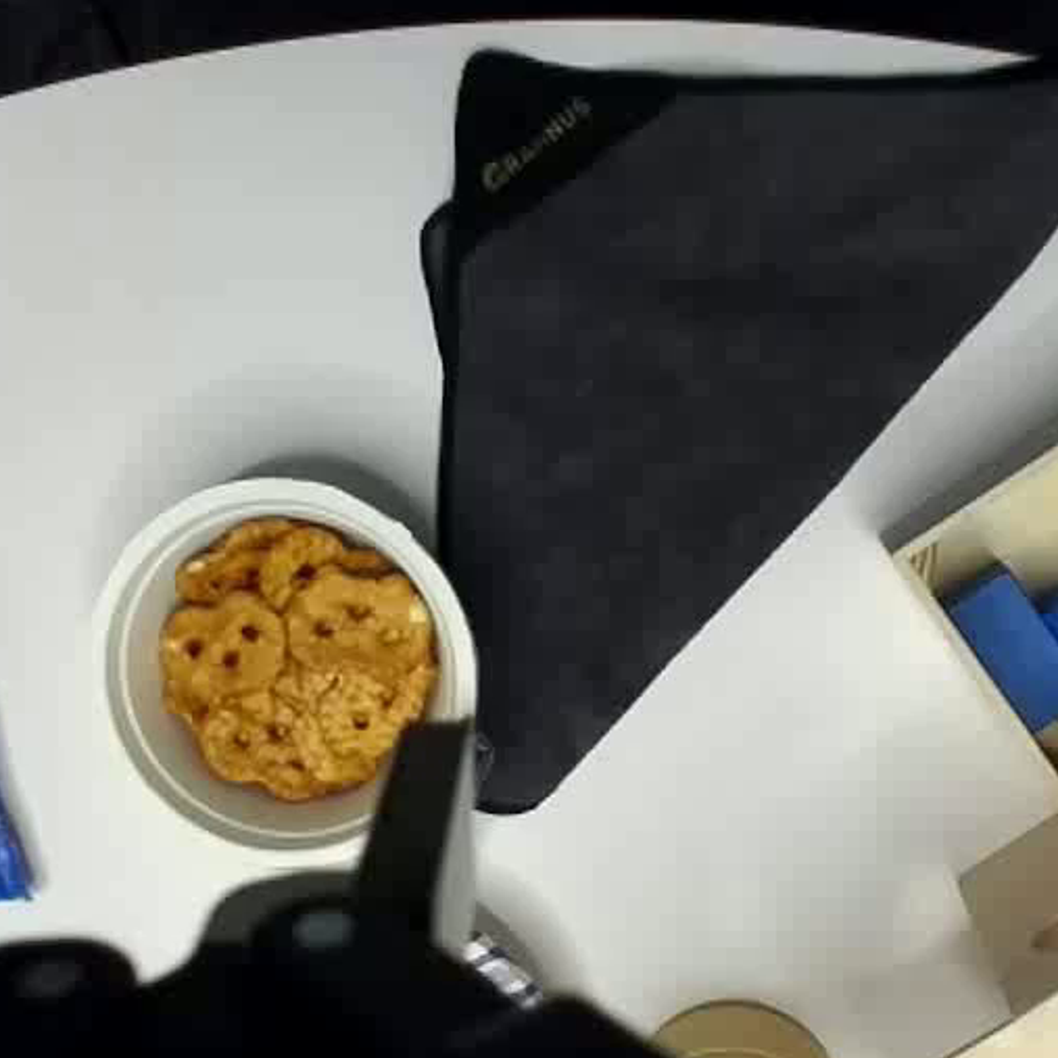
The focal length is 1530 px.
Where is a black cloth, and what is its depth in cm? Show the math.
Pixel: (718, 249)
Edges: (457, 117), (851, 462)
Apparent span = sqrt((851 - 457)^2 + (462 - 117)^2) = 524 px
True span: about 20.8 cm
Depth = focal length * true span / apparent span = 1530 * 20.8 / 524 = 60.7 cm
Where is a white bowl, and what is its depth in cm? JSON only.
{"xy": [228, 808], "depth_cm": 62.3}
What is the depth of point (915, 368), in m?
0.600
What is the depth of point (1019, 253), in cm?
59.1
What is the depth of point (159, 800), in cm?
61.4
